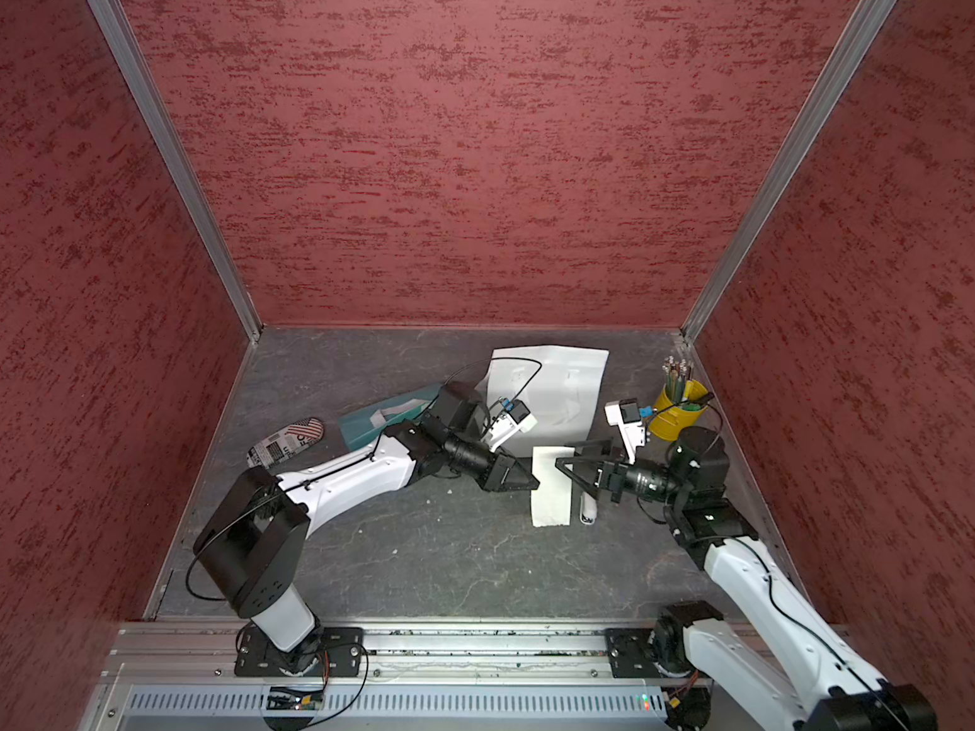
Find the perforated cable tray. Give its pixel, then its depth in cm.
(138, 702), 71.5 cm
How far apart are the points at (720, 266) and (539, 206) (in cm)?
47.5
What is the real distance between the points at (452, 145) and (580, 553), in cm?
81.9
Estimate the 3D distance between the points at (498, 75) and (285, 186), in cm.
47.7
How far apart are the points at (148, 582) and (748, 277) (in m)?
1.40
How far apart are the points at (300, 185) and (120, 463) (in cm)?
62.2
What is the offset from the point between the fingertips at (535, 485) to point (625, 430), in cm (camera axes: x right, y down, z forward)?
11.9, -9.9, -7.4
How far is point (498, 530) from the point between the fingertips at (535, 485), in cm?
19.4
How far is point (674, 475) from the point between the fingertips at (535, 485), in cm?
21.1
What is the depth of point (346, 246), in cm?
106.3
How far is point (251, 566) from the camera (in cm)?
44.5
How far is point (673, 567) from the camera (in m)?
0.85
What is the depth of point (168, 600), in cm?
80.6
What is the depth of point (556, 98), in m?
0.82
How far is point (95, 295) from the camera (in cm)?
71.4
